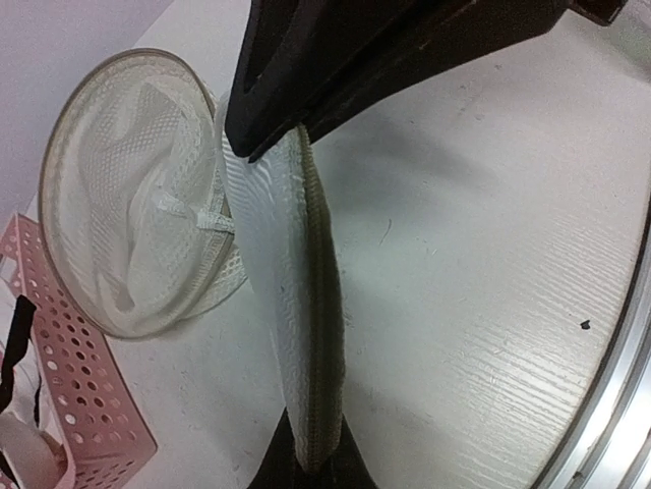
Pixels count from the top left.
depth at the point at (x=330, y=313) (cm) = 6
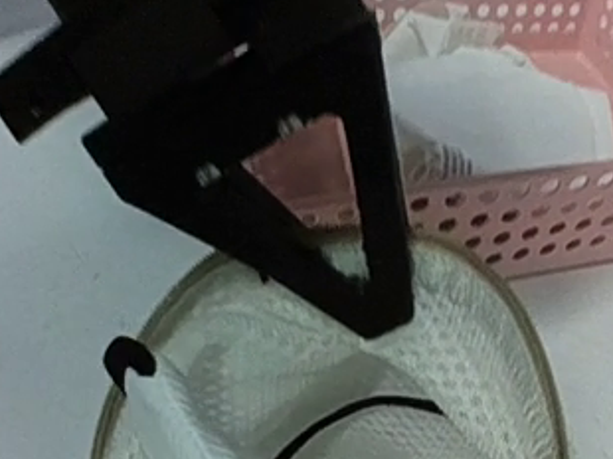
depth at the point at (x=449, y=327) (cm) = 17
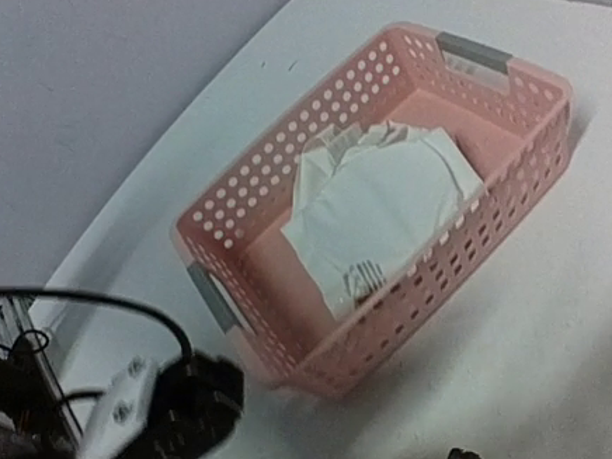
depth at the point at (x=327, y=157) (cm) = 43
